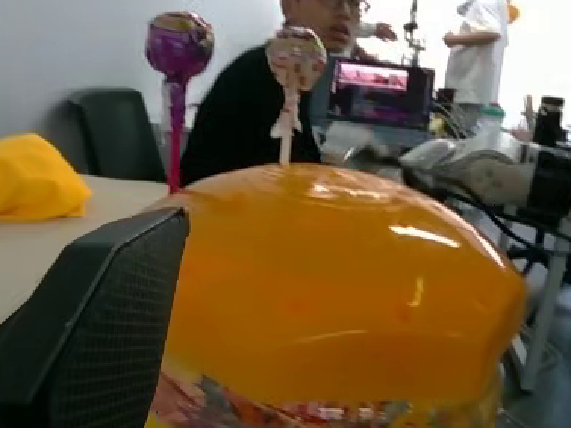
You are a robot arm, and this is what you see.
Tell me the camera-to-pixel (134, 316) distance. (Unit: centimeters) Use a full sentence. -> From the viewpoint of this photo, pixel (134, 316) is 8 cm away.
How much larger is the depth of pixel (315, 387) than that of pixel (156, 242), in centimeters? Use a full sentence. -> Taking pixel (156, 242) as the reference, pixel (315, 387) is farther away by 5 cm.
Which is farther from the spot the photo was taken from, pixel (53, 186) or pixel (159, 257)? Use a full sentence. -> Of pixel (53, 186) and pixel (159, 257), the more distant from the viewpoint is pixel (53, 186).
